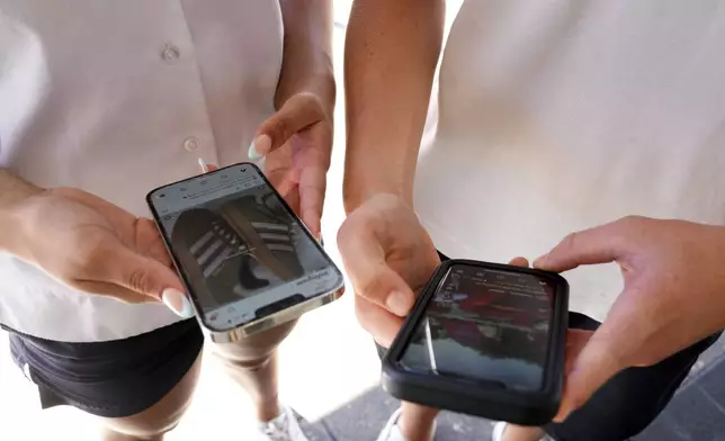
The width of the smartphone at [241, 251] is 8.1 centimetres.
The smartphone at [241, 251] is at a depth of 59.0 centimetres.
